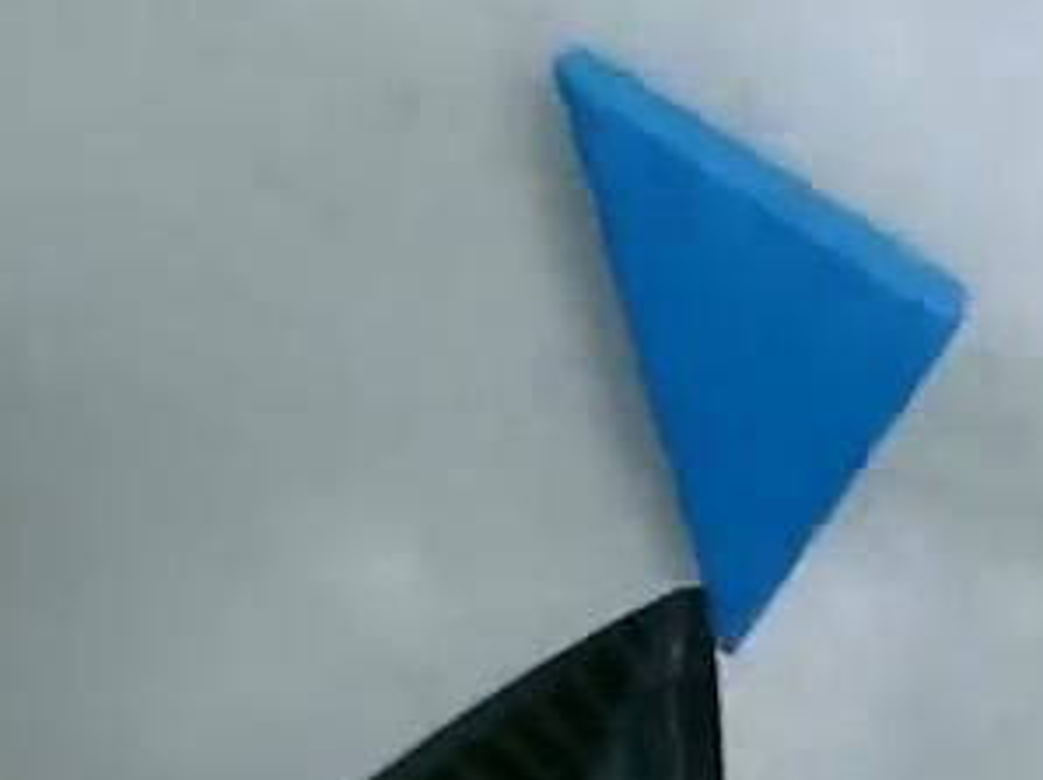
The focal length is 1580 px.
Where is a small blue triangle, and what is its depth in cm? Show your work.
Pixel: (792, 327)
Endpoints: (639, 352), (934, 267)
Size in pixels = sqrt((934 - 639)**2 + (352 - 267)**2) = 307 px
True size ~ 2.6 cm
Distance from the camera = focal length * true size / size in pixels = 1580 * 2.6 / 307 = 13.4 cm
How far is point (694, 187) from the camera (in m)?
0.126
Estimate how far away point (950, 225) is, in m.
0.133
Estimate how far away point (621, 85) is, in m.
0.126
